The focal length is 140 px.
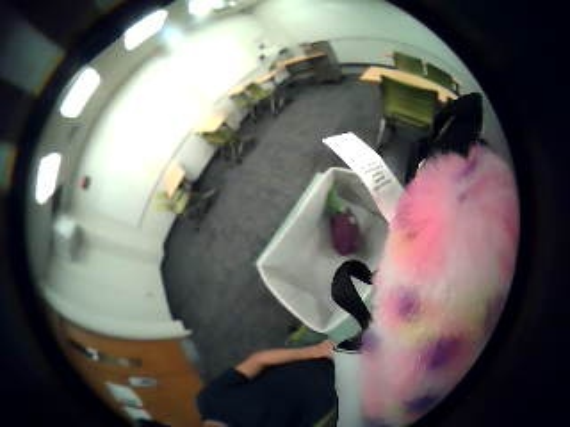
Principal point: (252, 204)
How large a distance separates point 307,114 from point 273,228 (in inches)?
68.53

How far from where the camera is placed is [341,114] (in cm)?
141.5

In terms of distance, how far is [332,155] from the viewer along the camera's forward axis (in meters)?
1.291

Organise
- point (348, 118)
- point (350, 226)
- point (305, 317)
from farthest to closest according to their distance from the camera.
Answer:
1. point (348, 118)
2. point (350, 226)
3. point (305, 317)

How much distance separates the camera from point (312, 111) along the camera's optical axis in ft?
5.652

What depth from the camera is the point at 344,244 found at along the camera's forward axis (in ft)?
1.092

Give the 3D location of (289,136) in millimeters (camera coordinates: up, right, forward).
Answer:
(953, 503, 1771)

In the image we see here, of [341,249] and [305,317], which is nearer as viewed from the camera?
[305,317]

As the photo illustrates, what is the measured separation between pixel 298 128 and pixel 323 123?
352mm

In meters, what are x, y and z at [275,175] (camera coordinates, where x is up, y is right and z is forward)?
(0.351, 0.264, 1.632)

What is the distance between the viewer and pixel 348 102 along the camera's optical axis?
4.642 feet

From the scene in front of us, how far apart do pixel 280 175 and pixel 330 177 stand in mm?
1248

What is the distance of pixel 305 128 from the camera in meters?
1.662

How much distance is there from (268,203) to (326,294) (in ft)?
4.032

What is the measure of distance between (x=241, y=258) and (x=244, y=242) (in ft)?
0.594

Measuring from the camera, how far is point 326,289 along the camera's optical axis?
33.7 cm

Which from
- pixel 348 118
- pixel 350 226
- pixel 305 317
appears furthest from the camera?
pixel 348 118

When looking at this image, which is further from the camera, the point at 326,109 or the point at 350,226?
the point at 326,109

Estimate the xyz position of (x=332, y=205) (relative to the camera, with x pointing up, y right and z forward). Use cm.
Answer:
(-0.4, 23.6, 38.0)

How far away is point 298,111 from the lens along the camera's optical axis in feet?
6.225

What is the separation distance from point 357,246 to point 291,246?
0.204 meters

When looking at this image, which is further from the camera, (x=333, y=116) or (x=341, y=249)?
(x=333, y=116)

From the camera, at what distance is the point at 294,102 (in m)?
2.054
